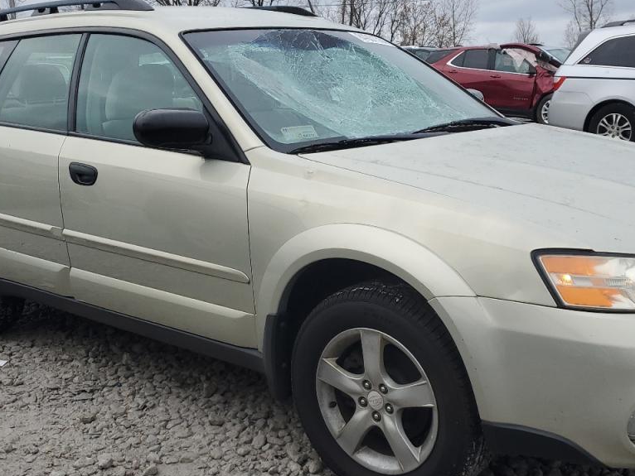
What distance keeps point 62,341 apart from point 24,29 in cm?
162

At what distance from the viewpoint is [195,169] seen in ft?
10.4

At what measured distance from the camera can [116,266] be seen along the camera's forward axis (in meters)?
3.52

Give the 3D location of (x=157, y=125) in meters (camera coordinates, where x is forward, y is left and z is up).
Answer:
(2.98, 0.55, 0.39)

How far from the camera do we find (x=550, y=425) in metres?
2.33

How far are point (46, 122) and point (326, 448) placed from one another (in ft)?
6.76

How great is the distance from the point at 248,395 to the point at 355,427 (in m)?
1.11

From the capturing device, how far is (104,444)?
343 centimetres

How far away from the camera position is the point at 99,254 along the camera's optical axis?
11.8ft

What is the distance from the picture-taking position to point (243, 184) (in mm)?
3005

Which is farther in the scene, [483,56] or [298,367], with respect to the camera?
[483,56]

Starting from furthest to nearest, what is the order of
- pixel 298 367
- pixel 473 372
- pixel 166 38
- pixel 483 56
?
pixel 483 56 → pixel 166 38 → pixel 298 367 → pixel 473 372

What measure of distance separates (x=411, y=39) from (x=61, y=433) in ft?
141

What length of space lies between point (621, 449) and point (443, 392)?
526 mm

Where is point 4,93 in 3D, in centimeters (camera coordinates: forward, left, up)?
(427, 153, 71)

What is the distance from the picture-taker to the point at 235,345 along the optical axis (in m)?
3.16

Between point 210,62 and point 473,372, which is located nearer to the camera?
point 473,372

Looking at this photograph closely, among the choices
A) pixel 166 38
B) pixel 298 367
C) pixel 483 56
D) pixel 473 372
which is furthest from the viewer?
pixel 483 56

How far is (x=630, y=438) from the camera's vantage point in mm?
2271

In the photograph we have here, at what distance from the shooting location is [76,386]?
4.02 m

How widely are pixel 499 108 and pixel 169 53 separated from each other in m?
11.1

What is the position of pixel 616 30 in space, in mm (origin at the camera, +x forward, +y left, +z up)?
(10762, -3826, 2660)
